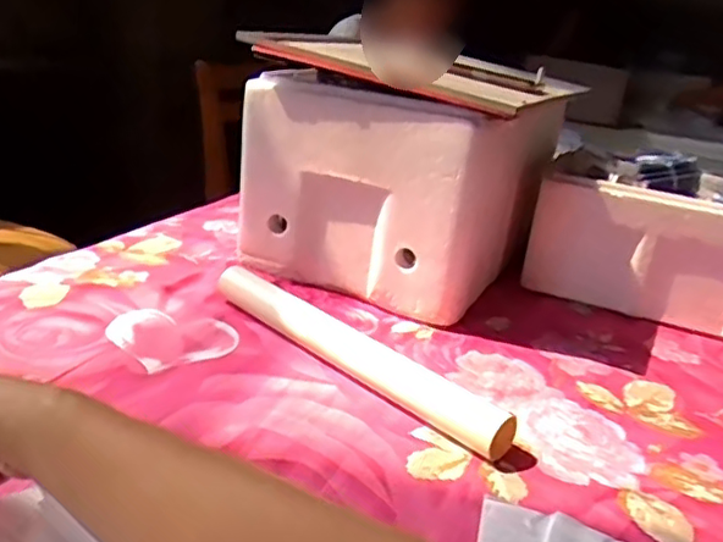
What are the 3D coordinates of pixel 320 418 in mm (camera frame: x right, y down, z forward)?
(-34, 121, 584)

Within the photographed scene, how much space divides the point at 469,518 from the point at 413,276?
312 millimetres

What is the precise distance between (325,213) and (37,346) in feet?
1.072

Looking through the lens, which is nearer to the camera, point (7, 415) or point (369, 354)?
point (7, 415)

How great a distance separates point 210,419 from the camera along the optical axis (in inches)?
21.94

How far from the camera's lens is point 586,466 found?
576 millimetres

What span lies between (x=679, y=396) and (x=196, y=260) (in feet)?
1.818

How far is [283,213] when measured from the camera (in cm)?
81.6

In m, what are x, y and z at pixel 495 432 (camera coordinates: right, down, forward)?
(0.105, 0.127, 0.561)

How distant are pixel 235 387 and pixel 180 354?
82mm

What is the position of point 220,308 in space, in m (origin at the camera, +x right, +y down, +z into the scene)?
(-0.148, 0.039, 0.745)

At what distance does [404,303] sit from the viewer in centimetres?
77.7

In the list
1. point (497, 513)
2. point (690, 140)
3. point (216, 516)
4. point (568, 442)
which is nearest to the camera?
point (216, 516)

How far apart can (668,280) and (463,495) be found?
1.529 ft

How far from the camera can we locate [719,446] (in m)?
0.625

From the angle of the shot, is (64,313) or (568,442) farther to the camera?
(64,313)

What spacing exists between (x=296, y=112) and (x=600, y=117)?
6.726ft

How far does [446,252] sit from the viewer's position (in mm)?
743

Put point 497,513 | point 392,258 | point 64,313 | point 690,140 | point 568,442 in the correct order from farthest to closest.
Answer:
1. point 690,140
2. point 392,258
3. point 64,313
4. point 568,442
5. point 497,513

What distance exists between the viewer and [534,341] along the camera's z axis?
2.502ft

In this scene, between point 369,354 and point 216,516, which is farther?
point 369,354

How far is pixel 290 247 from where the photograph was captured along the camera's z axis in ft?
2.715

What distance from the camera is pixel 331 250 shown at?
2.656 feet
